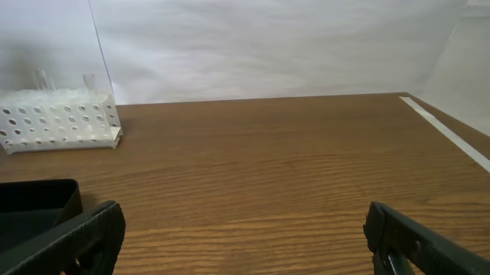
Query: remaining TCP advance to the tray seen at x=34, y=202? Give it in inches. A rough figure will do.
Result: 6
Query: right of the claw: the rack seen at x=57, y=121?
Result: No.
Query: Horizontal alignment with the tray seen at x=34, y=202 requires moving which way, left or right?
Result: left
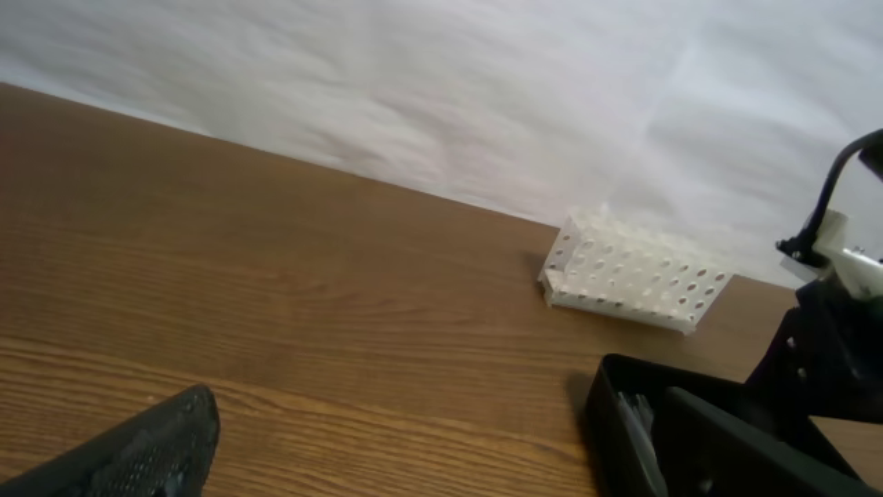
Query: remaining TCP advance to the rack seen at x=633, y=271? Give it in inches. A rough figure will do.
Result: 14
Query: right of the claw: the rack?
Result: Yes.
